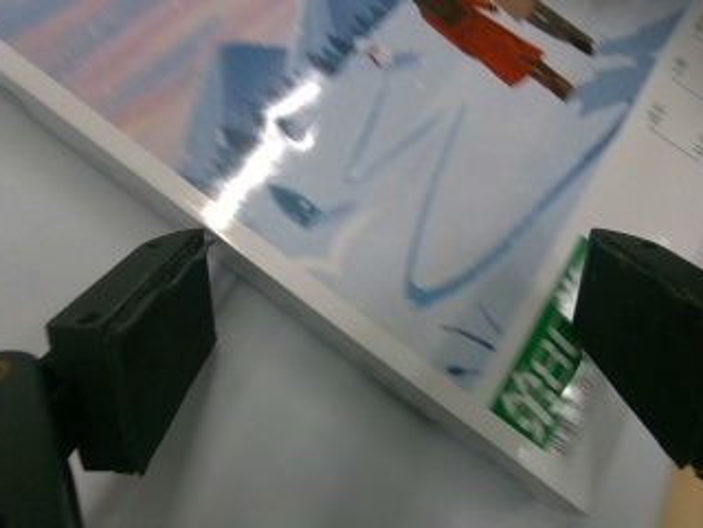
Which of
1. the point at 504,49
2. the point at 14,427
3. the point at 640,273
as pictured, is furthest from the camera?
the point at 504,49

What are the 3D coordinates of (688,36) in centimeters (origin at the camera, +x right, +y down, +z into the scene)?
(10.6, -7.1, 14.6)

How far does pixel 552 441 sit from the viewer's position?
9.4 centimetres

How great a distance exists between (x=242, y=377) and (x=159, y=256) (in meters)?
0.037

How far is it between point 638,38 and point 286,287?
0.127 meters

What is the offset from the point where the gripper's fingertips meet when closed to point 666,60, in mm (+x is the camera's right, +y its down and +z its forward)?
(79, -61, 24)

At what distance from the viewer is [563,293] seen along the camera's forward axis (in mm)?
100

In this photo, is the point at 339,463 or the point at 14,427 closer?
the point at 14,427

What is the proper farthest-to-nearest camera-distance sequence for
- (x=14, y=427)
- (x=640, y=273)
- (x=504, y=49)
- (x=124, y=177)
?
(x=504, y=49), (x=124, y=177), (x=640, y=273), (x=14, y=427)

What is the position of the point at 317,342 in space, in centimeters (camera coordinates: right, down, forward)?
(-0.7, 1.7, 10.2)

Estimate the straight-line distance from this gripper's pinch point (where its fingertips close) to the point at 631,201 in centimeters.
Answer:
5.8

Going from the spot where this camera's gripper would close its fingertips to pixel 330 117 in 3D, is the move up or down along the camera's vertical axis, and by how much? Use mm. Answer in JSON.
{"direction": "up", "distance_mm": 33}

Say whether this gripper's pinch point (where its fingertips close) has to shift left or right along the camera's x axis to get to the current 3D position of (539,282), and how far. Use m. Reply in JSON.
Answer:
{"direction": "right", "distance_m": 0.027}

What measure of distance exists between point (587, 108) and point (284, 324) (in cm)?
9.1

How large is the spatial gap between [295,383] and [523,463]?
48mm

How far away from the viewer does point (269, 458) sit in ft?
0.323

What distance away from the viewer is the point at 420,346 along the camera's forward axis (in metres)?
0.090

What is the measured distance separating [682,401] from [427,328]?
0.137 ft

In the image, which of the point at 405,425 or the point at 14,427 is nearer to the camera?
the point at 14,427

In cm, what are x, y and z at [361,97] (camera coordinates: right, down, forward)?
(0.2, -3.6, 10.4)

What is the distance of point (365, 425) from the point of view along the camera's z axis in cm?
10.2

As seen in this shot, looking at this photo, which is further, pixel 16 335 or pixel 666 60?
pixel 666 60

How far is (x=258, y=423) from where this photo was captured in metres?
0.100

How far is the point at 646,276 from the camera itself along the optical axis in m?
0.075

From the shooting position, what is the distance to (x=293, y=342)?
103 millimetres

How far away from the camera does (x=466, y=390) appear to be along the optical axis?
9.0 cm
